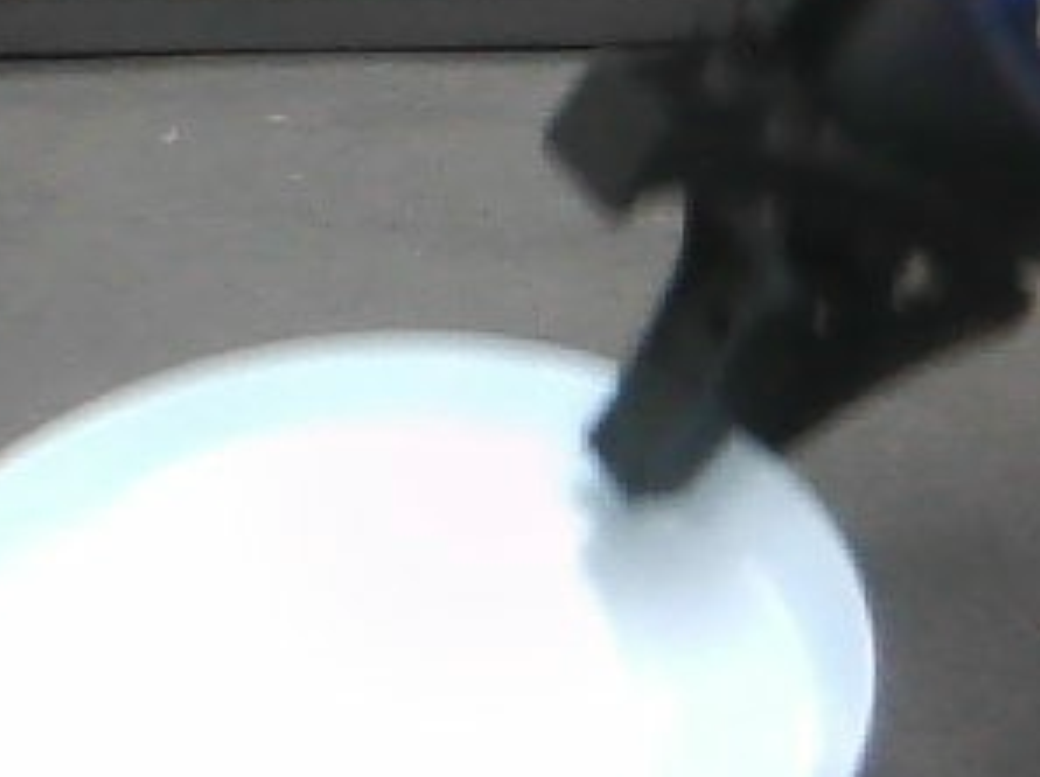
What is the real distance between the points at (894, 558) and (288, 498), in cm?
14.8
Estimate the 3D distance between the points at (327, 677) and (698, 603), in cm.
7.5
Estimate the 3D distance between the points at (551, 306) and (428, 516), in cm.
23.7
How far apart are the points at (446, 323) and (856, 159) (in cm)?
30.9
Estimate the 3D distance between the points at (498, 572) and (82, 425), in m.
0.19
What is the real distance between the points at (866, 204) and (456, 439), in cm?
11.8
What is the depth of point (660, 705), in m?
0.32
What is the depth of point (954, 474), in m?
0.46
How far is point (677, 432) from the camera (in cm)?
32.9
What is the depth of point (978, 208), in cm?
28.0
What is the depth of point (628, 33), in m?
1.01
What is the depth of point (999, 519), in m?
0.44
